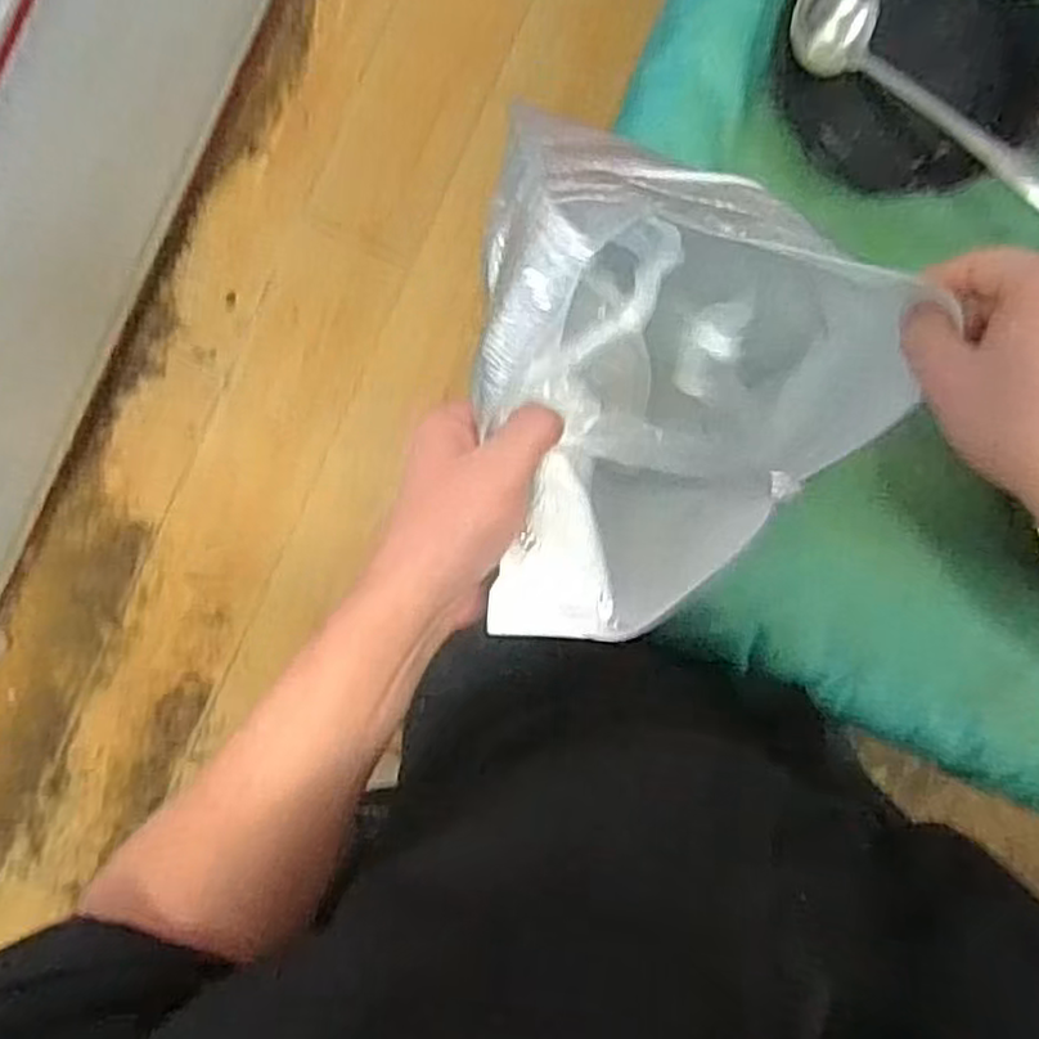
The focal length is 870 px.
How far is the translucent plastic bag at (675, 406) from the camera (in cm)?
43.7
